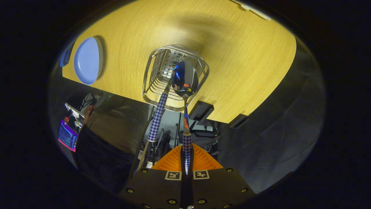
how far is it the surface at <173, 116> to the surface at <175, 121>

4.6 in

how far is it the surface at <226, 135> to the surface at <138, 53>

44.2 in

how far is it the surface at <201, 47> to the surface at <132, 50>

6.5 in

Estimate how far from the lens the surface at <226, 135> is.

39.1 in

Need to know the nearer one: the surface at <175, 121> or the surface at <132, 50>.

The surface at <132, 50>

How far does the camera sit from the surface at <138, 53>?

6.6 in

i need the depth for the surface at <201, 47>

6.4 in

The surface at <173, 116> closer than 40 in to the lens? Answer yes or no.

No

